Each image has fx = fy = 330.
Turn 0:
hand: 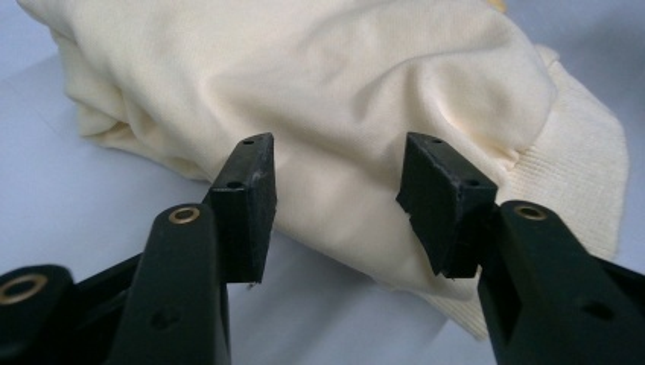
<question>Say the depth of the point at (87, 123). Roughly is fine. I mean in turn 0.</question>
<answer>It's about 5 inches away.</answer>
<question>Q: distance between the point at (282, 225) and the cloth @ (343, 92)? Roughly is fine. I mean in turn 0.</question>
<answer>They're about 2 inches apart.</answer>
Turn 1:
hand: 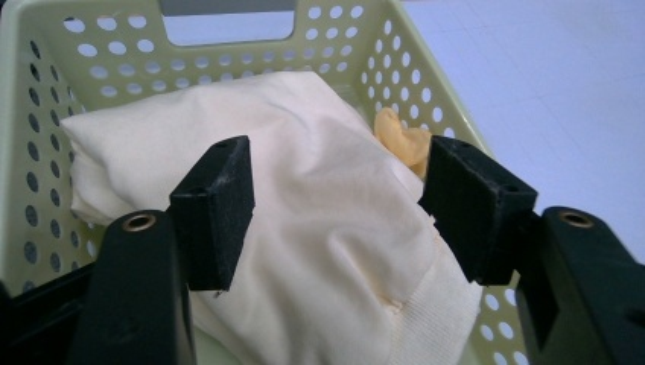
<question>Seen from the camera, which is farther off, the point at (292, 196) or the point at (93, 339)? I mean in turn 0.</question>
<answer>The farther one is the point at (292, 196).</answer>
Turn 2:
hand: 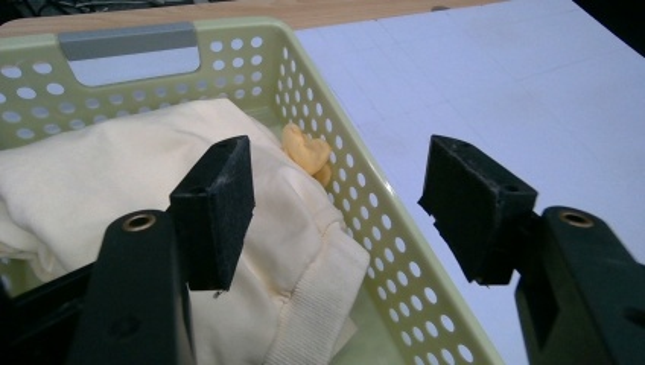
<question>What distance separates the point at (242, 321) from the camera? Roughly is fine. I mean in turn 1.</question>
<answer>Looks like 5 inches.</answer>
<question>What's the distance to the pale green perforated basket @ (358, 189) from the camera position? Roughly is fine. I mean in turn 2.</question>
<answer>It's roughly 8 inches from the lens.</answer>
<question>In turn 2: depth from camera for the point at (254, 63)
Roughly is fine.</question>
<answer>It's 10 inches away.</answer>
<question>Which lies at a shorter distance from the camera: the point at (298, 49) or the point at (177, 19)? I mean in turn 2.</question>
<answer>It's the point at (298, 49).</answer>
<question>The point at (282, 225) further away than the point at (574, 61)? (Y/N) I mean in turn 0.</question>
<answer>N</answer>
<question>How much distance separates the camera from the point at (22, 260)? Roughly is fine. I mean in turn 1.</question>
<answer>It's roughly 5 inches from the lens.</answer>
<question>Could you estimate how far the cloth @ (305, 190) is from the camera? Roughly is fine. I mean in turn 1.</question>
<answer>That's 7 inches.</answer>
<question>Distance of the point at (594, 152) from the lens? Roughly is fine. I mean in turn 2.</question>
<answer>15 inches or so.</answer>
